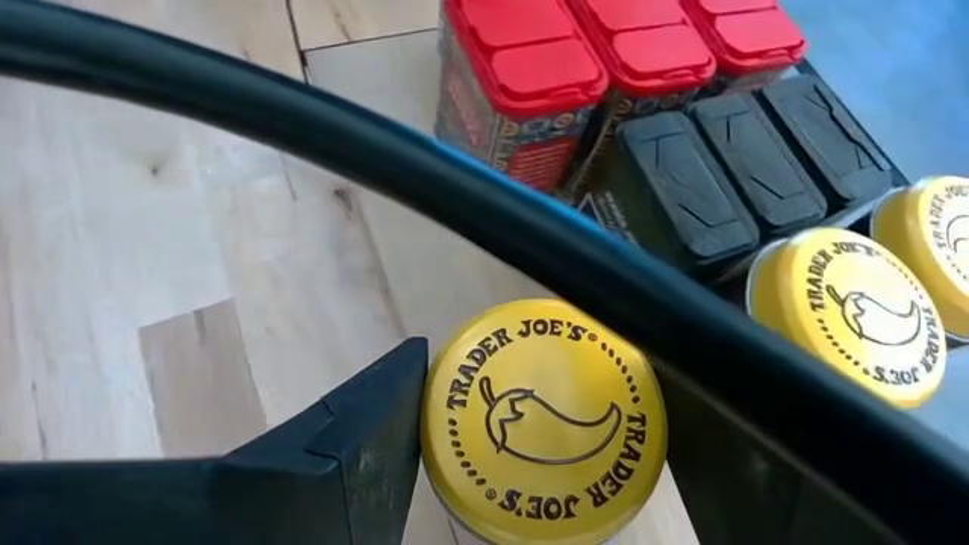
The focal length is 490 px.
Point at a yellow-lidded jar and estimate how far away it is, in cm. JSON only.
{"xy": [542, 418], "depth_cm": 8.8}
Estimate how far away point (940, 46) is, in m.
1.966
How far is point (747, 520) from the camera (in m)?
0.069
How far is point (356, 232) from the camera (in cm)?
27.6
